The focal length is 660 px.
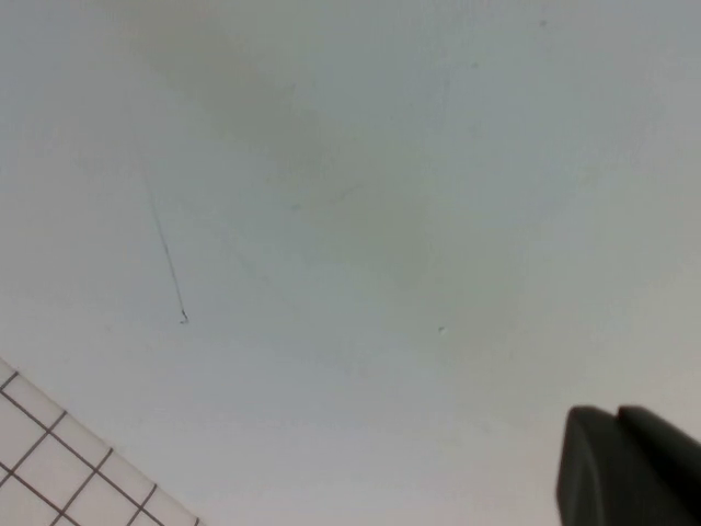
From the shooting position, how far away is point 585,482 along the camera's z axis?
10.0 cm

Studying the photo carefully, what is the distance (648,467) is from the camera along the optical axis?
9.0 cm

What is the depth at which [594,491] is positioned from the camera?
94 mm

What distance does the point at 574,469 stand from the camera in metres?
0.108

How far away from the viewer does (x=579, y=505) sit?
0.342 feet

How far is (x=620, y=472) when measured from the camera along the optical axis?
0.089m

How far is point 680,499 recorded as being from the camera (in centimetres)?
8.3
